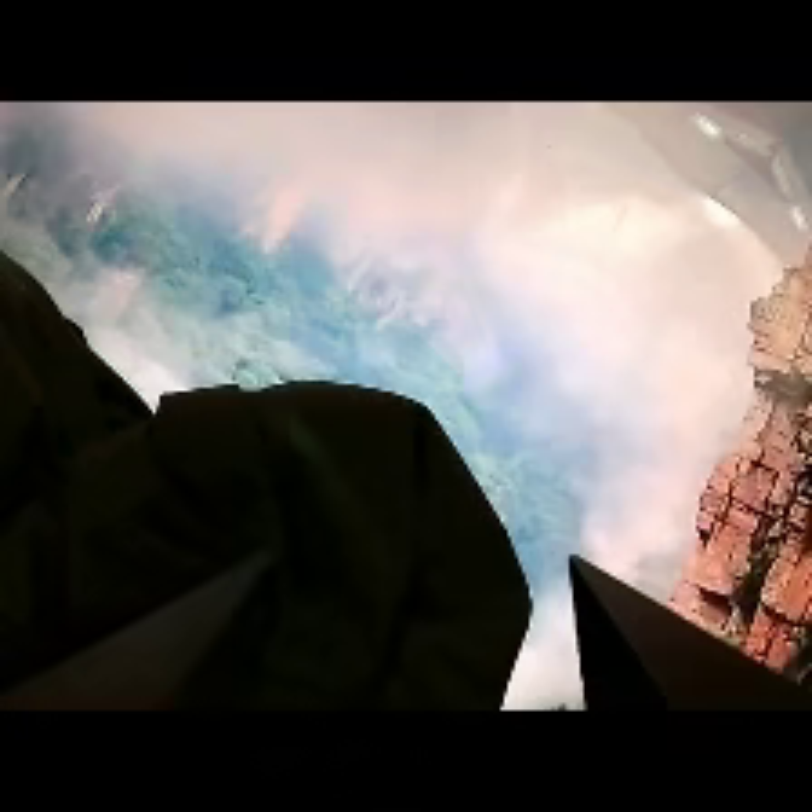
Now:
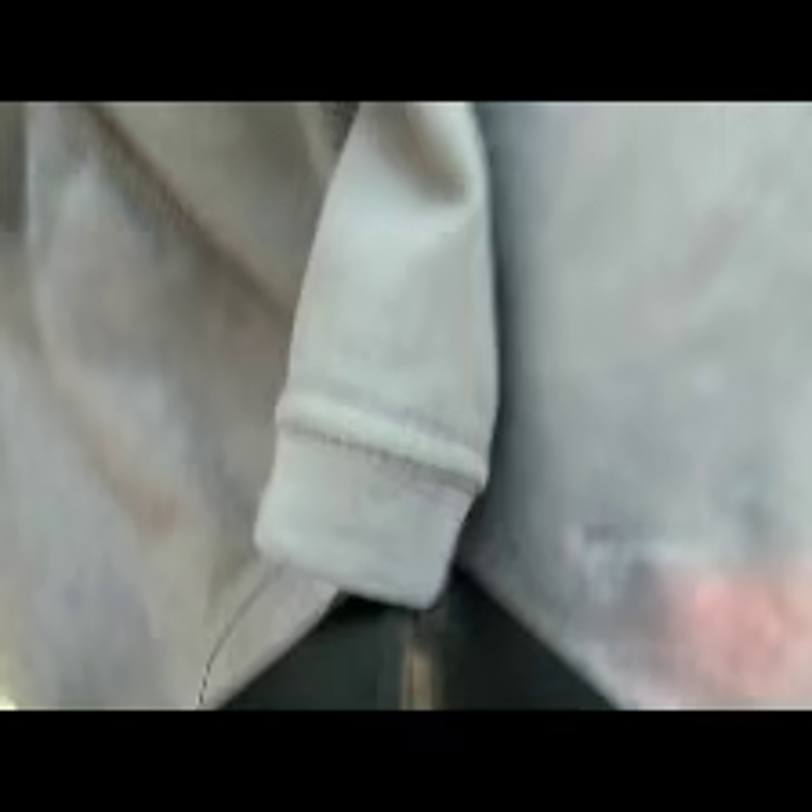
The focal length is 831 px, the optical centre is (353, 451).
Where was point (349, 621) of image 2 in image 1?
on the gripper
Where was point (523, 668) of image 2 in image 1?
on the gripper
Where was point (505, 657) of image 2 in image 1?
on the gripper
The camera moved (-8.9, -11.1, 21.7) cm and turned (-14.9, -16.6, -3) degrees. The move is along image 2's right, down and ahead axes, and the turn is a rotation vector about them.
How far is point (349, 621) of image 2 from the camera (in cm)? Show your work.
Match in image 1: it moves with the camera, so can't triangulate
Depth by eye ≈ 13.0 cm
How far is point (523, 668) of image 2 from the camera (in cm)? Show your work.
Match in image 1: it moves with the camera, so can't triangulate
Depth by eye ≈ 11.2 cm
